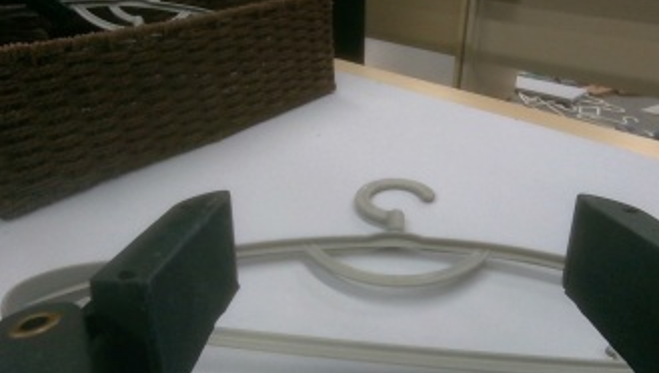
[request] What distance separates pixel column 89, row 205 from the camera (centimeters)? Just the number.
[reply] 36
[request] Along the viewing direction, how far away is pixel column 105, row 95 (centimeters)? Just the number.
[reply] 37
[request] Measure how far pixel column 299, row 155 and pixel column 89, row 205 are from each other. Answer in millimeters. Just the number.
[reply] 180
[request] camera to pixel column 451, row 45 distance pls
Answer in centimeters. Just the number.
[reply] 187
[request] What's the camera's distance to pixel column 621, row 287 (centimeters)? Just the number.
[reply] 8
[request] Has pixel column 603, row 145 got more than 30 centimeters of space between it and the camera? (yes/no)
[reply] Yes.
